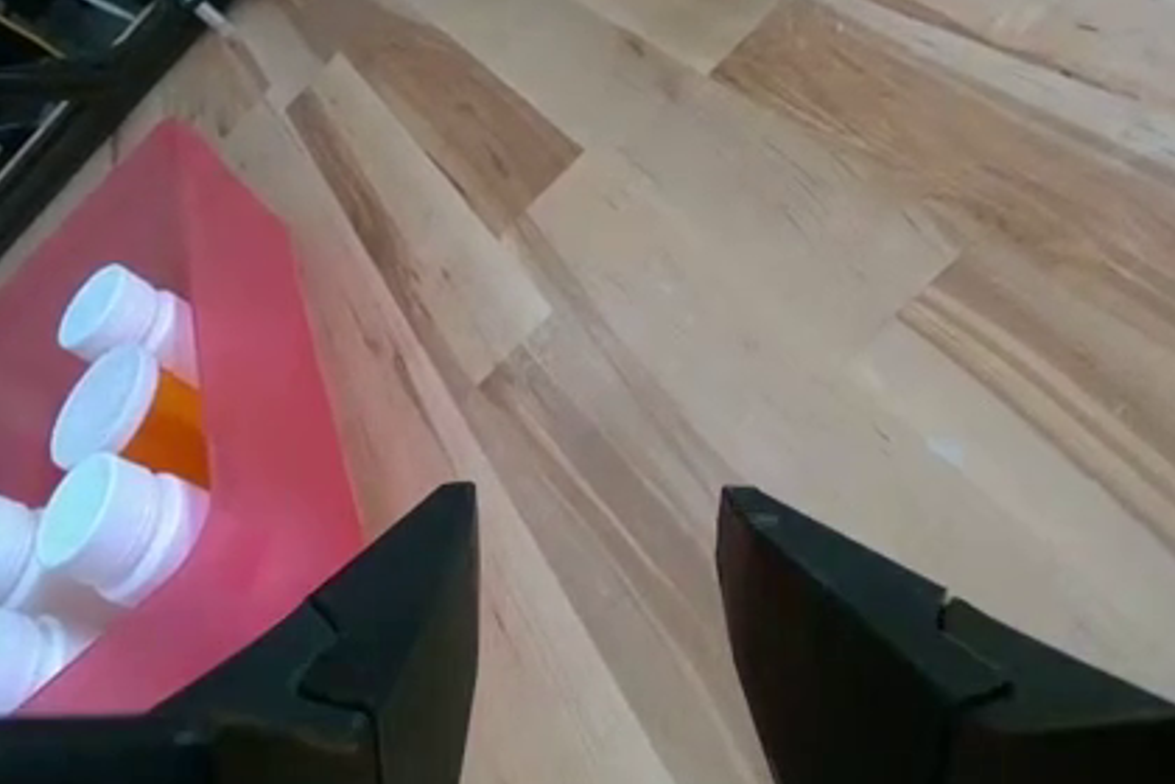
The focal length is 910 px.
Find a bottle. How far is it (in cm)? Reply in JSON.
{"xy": [127, 513], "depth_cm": 25.6}
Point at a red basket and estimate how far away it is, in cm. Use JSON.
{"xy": [281, 483], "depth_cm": 26.5}
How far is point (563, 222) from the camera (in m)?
0.31
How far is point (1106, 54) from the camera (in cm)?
21.6
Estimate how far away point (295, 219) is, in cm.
43.2
